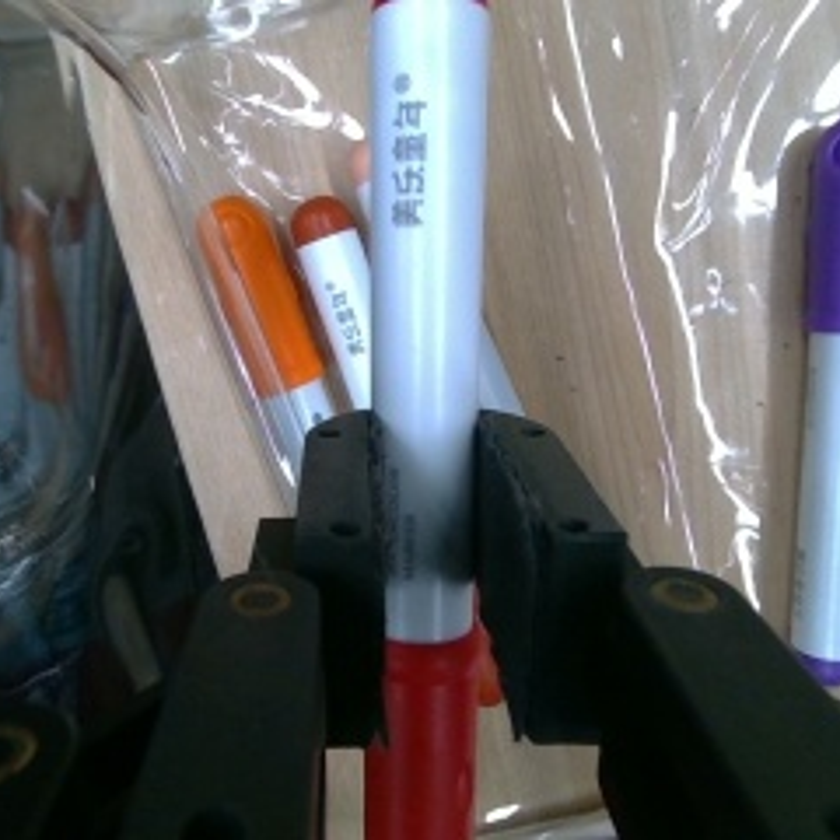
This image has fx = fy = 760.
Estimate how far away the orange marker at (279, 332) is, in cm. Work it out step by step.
Actual size ≈ 1.7 cm
Edges: (239, 348), (304, 323)
Size in the image = sqrt((304 - 239)^2 + (348 - 323)^2) = 70 px
Depth = focal length * actual size / size in the image = 760 * 1.7 / 70 = 18.5 cm
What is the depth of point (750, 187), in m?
0.178
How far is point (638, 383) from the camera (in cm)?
19.0
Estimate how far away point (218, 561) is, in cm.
20.9
